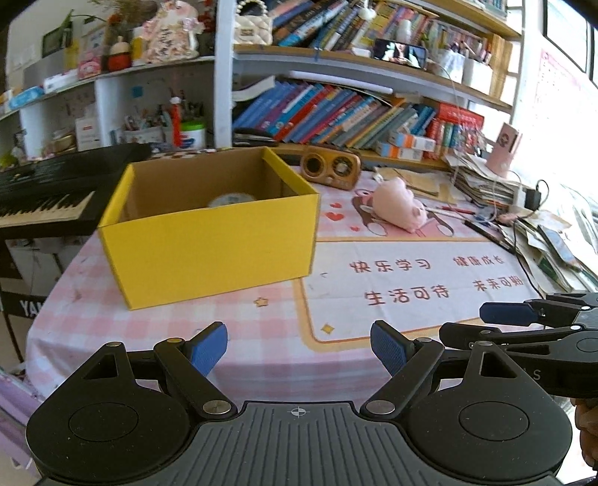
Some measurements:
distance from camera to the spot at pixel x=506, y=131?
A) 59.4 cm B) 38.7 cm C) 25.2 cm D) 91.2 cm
A) 59.4 cm

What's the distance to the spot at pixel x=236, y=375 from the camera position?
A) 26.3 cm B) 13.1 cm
A) 26.3 cm

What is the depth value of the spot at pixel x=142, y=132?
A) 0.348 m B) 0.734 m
B) 0.734 m

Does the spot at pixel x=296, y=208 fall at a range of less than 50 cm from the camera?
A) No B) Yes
B) Yes

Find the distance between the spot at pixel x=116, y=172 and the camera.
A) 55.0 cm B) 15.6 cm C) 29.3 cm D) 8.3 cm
A) 55.0 cm

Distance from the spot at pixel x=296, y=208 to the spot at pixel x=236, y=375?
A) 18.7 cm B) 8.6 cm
A) 18.7 cm

